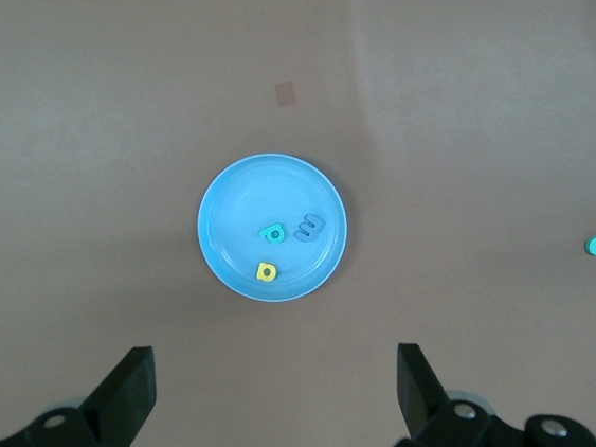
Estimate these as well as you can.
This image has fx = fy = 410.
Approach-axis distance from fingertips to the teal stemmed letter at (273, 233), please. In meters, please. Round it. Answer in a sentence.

Looking down the gripper's axis, the fingertips are behind the teal stemmed letter at (273, 233) by 0.39 m.

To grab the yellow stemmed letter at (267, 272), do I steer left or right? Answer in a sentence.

In this image, the yellow stemmed letter at (267, 272) sits on the gripper's left.

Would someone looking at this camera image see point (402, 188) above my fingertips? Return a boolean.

True.

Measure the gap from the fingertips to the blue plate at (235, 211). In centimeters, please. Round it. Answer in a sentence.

From the end effector fingertips to the blue plate at (235, 211) it is 41 cm.

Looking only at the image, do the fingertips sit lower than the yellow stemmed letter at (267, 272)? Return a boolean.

True.

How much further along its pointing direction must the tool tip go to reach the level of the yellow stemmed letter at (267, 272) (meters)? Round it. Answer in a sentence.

Ignoring sideways offset, the yellow stemmed letter at (267, 272) is ahead of the fingertips along the approach axis by 0.39 m.

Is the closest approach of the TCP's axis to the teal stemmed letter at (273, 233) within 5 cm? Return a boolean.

true

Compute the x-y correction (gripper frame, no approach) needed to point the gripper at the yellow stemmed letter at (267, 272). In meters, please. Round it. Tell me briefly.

Shift 0.04 m to the left and 0.08 m down.

